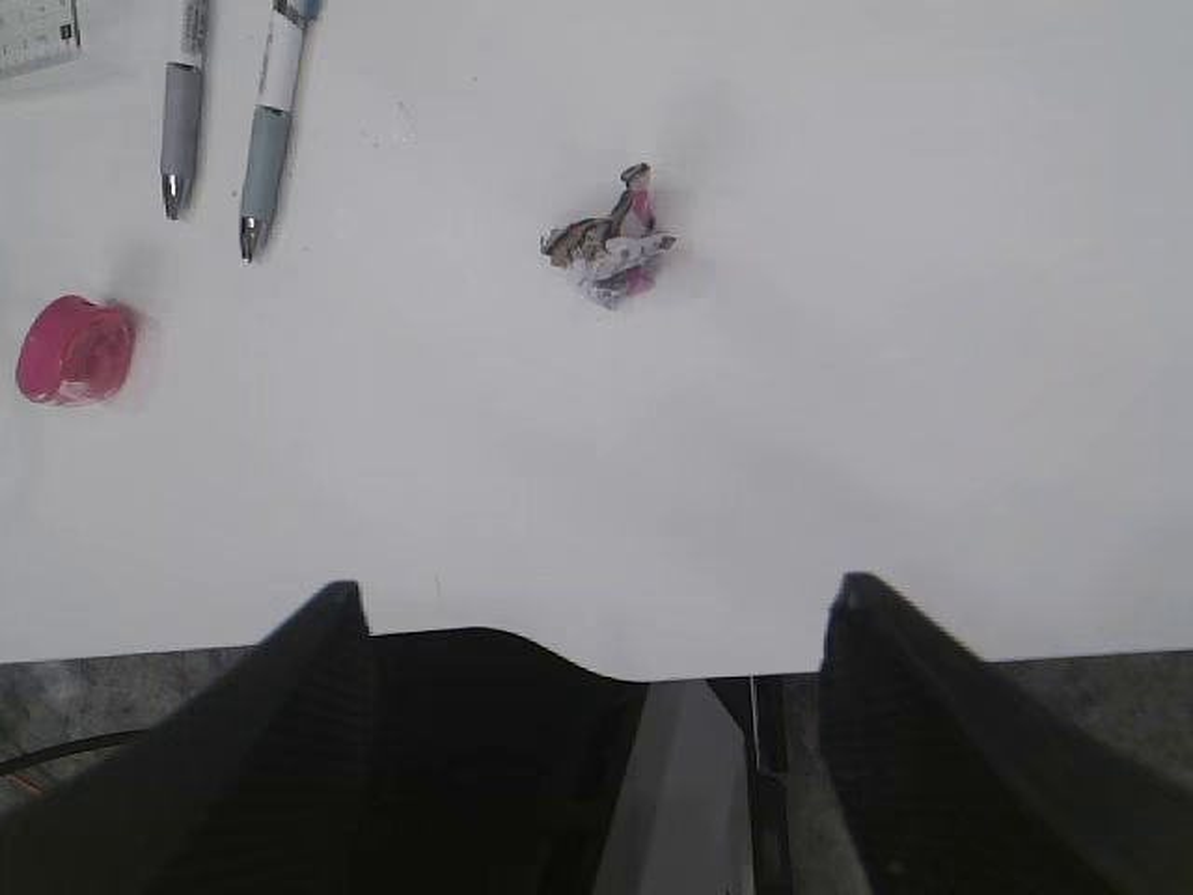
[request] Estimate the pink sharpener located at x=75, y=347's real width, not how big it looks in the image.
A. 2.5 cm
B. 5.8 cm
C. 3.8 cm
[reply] C.
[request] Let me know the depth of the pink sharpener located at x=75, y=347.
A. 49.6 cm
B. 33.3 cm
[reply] B.
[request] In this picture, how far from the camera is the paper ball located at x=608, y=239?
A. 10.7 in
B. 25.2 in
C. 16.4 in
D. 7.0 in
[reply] A.
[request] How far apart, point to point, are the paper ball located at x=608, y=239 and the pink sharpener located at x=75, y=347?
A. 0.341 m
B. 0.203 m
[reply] B.
